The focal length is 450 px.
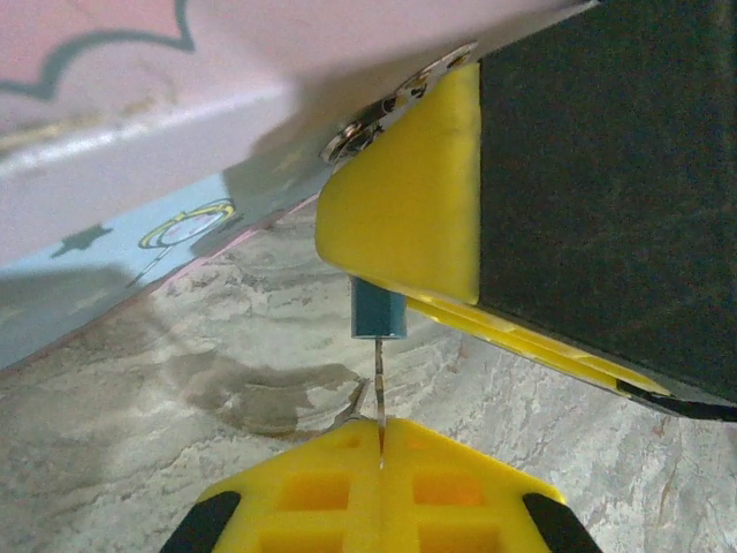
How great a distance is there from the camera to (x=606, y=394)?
0.632ft

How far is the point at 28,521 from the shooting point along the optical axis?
2.96 inches

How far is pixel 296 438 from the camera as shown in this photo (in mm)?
107

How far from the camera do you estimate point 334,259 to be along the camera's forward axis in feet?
0.272

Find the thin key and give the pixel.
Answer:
[378,386]

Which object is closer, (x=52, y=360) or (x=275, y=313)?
(x=52, y=360)

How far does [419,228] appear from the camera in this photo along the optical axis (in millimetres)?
64

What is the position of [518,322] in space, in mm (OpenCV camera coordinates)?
(18, 6, 56)

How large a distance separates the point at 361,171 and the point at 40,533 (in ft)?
0.269

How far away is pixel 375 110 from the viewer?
79 millimetres

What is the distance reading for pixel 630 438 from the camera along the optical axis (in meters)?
0.191

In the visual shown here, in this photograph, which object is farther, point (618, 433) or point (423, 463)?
point (618, 433)

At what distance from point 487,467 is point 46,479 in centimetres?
7.6

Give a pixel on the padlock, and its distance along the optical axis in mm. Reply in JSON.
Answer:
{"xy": [378, 310], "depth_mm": 90}

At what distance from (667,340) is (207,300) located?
0.092 metres

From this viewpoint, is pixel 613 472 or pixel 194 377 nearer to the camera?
pixel 194 377

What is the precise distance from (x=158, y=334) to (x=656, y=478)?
0.681 feet

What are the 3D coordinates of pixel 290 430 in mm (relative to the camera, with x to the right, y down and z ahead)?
(-20, 36, 107)

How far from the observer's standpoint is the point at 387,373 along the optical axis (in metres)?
0.129
